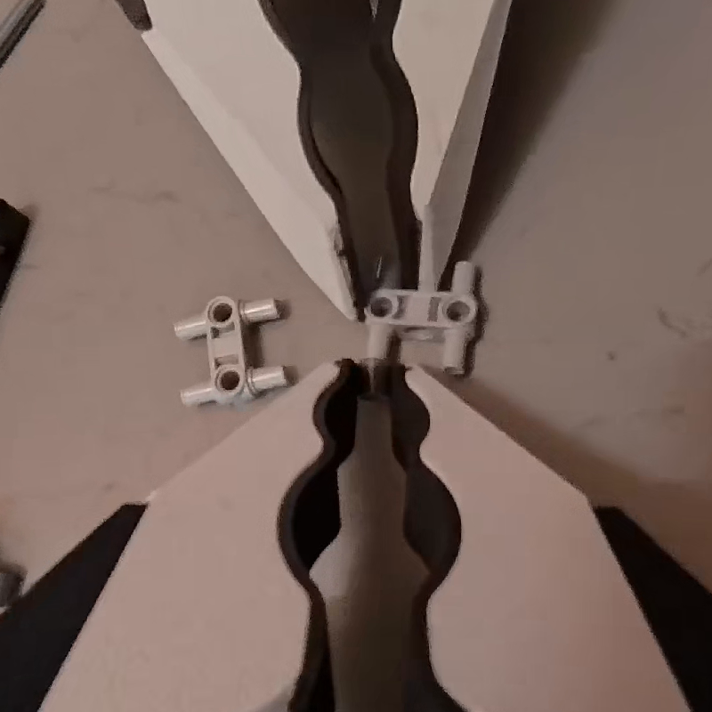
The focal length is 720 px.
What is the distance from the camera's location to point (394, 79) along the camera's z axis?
139mm

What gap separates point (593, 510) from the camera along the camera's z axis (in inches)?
3.73

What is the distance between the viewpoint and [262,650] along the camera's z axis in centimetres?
7.3

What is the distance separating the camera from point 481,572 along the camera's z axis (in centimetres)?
8.3

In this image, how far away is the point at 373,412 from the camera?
0.138m

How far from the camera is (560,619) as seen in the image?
0.076 meters

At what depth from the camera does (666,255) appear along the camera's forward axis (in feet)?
0.493

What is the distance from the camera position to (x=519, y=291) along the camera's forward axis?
0.510 ft

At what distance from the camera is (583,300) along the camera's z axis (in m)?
0.152
